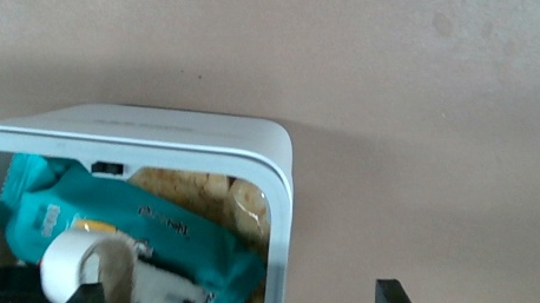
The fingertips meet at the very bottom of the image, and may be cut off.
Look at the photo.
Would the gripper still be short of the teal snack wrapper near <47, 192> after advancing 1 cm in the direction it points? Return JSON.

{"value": true}

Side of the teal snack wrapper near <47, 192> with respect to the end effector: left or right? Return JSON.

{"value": "left"}

